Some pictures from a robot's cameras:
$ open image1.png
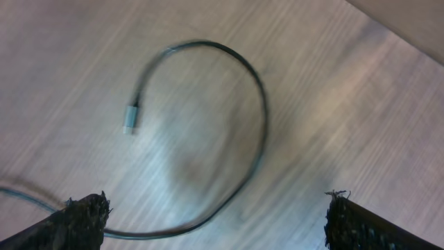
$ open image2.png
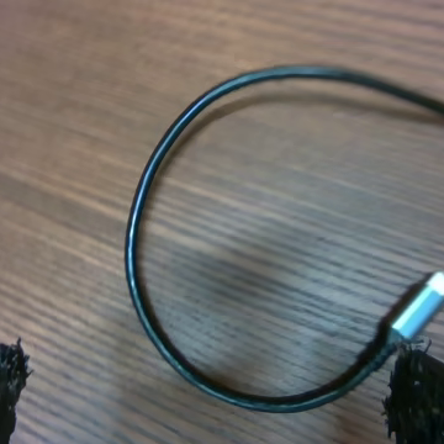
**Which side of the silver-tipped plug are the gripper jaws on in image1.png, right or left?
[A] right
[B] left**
A

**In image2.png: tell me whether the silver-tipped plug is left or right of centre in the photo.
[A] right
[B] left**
A

